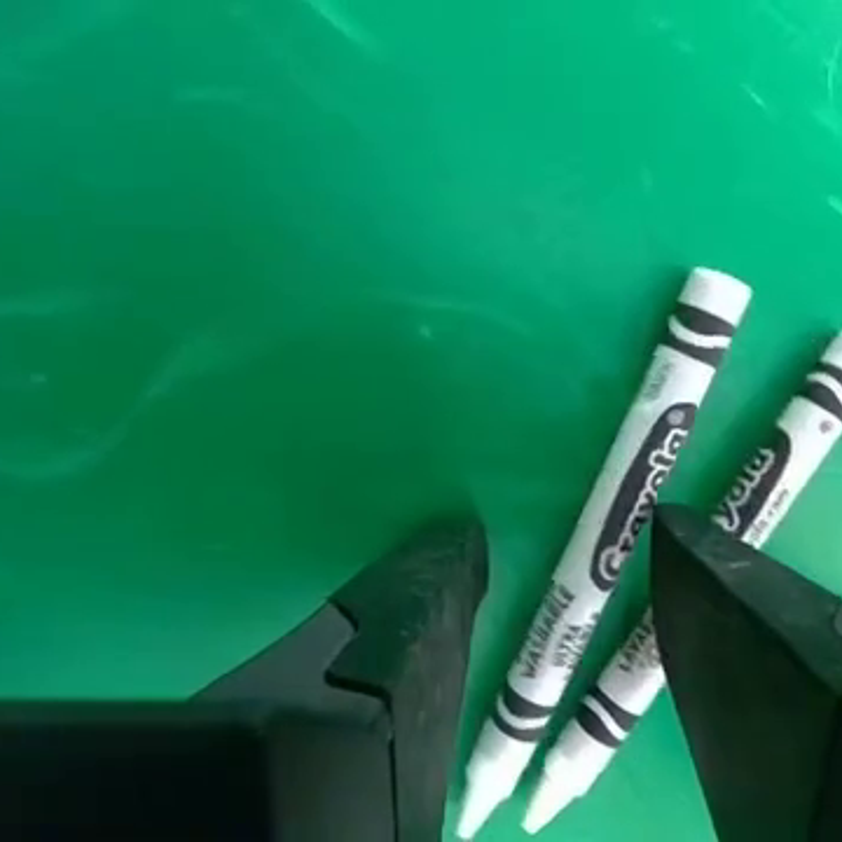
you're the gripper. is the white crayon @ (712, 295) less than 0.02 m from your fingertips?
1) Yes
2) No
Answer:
2) No
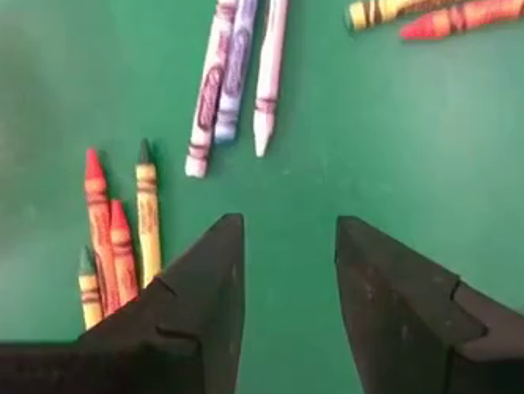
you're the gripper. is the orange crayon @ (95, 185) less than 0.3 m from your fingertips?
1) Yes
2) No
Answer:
1) Yes
